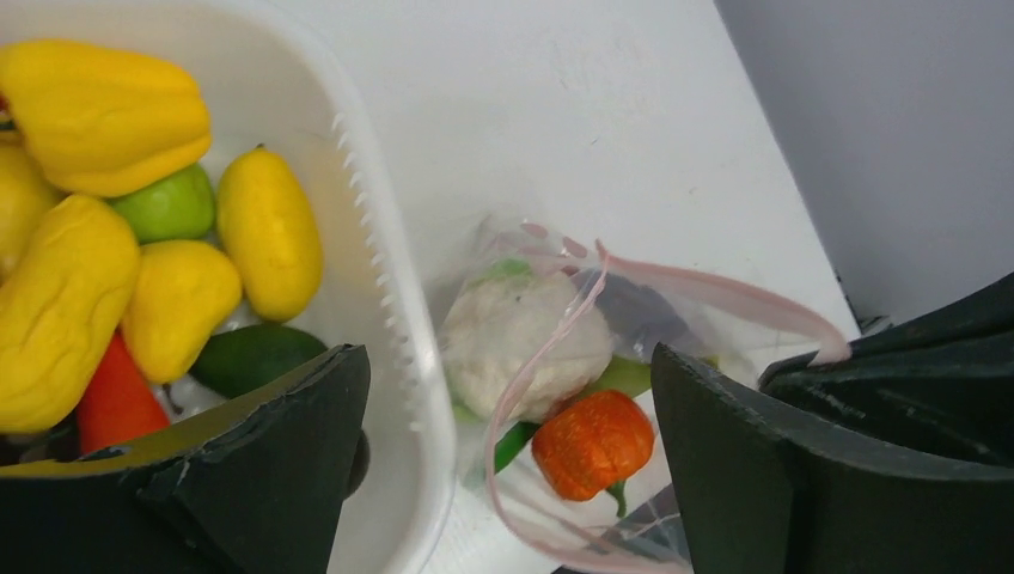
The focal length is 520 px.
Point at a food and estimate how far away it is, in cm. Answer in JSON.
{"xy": [188, 292], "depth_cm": 30.4}
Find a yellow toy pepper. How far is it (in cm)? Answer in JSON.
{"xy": [107, 110], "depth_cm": 25.2}
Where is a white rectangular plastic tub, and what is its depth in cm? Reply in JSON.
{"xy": [280, 92], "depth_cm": 31.0}
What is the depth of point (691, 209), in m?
0.581
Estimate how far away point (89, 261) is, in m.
0.259
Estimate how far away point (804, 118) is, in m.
0.678
